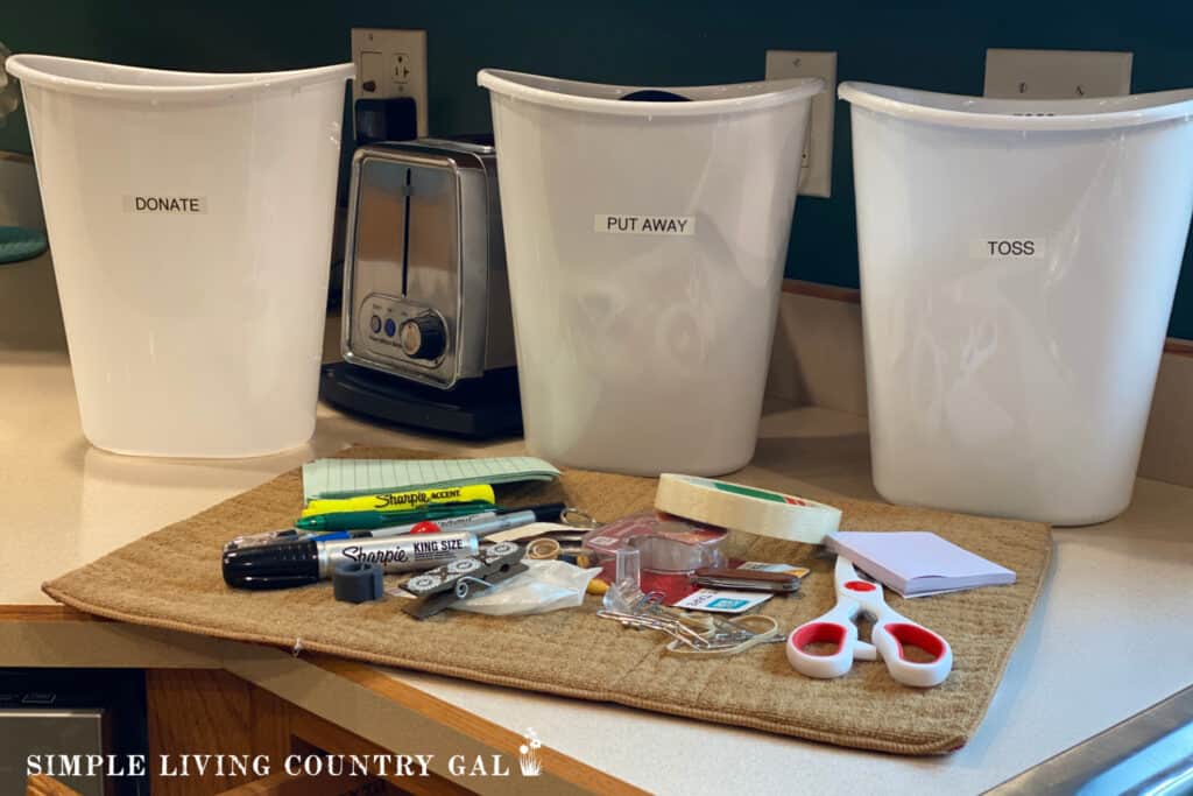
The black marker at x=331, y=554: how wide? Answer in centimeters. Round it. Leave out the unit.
2

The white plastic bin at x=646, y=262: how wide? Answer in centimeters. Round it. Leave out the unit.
26

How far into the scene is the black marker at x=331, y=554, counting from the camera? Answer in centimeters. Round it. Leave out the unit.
135

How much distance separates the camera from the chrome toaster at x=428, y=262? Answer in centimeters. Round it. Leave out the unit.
167

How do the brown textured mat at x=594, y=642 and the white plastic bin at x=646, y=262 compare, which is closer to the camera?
brown textured mat

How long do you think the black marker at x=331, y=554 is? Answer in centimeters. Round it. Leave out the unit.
15

